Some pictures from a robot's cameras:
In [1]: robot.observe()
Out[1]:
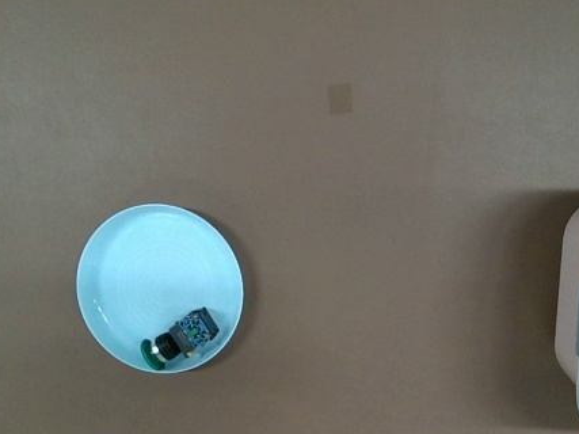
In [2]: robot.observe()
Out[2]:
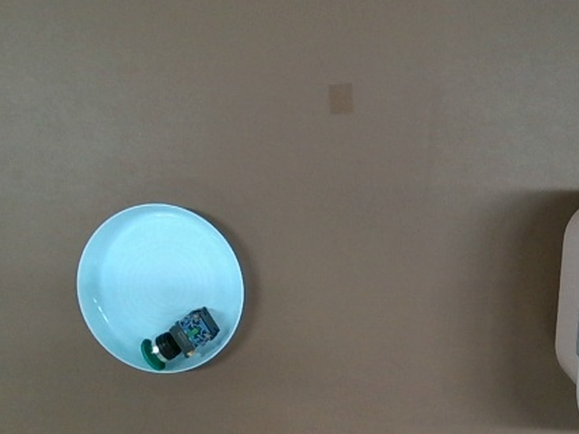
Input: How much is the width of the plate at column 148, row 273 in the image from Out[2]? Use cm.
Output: 19 centimetres
